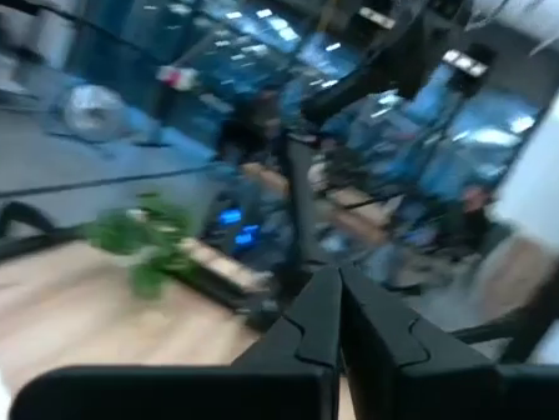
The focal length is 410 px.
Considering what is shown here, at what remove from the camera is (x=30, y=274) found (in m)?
0.62

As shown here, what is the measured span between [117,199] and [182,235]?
2.71 metres

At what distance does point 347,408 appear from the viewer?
665mm

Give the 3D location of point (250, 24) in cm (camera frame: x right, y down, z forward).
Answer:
(-25.9, -167.7, 369.3)

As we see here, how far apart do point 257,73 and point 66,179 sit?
1.83 metres

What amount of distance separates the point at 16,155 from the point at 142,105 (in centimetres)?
130.9

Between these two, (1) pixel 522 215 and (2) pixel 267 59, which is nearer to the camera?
(1) pixel 522 215

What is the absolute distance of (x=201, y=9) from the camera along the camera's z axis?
378.5 centimetres

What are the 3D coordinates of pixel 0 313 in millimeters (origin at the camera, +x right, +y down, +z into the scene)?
(-351, 130, 524)

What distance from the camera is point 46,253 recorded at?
67.5cm

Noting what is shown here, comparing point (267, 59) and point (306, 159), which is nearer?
point (306, 159)

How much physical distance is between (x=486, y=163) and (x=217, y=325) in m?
2.99

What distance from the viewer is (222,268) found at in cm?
93.9

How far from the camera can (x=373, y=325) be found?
0.07 metres

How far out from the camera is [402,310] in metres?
0.08

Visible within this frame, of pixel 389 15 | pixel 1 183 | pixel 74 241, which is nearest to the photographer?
pixel 389 15

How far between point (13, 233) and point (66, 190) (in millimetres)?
2497

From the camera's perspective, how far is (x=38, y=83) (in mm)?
3884

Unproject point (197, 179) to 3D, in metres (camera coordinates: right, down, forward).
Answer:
(-0.795, -0.299, 4.034)

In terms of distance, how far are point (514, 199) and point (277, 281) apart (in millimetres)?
2961

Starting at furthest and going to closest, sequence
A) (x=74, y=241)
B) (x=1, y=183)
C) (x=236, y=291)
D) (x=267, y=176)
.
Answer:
(x=1, y=183) → (x=267, y=176) → (x=236, y=291) → (x=74, y=241)

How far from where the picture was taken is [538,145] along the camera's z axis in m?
2.95
